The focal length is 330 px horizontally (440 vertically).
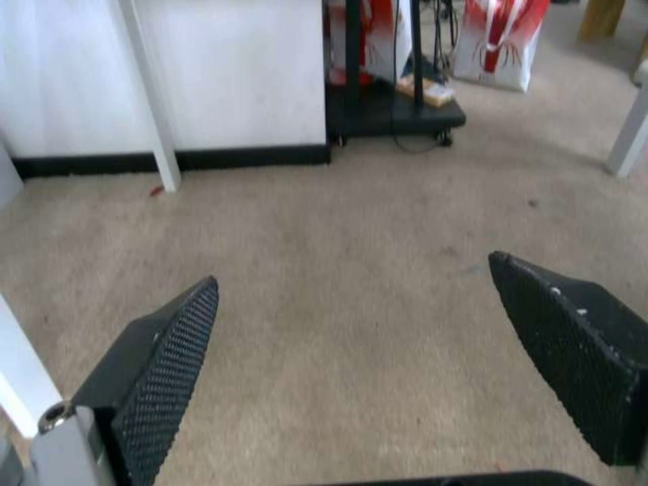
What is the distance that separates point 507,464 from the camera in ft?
1.383

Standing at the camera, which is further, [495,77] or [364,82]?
[495,77]

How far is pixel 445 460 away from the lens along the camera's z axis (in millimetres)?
425

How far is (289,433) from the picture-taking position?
0.459 metres

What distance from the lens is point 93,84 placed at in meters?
0.825

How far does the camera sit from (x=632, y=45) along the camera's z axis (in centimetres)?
166.9

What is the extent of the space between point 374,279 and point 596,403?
583 millimetres

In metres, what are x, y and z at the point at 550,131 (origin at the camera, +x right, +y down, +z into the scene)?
(0.727, -0.289, 1.068)

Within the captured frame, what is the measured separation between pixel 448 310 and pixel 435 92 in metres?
0.626

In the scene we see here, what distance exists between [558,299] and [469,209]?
0.774m

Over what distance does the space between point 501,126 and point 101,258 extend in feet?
3.921

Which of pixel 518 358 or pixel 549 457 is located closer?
pixel 549 457

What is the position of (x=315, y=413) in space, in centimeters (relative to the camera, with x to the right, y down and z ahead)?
(-1.9, 18.1, 48.0)

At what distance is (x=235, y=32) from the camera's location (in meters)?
0.778

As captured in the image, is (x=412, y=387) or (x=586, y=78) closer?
(x=412, y=387)

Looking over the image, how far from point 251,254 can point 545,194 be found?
744mm

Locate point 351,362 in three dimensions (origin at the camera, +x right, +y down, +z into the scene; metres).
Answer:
(0.037, 0.139, 0.533)

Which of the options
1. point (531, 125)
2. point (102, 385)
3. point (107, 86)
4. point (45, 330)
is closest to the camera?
point (102, 385)

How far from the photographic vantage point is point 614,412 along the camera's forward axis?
69 mm

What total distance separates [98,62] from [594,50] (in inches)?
84.05

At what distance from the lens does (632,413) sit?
2.60 inches

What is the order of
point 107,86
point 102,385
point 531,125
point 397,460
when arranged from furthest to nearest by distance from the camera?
point 531,125 → point 107,86 → point 397,460 → point 102,385

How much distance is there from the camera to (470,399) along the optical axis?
1.607ft
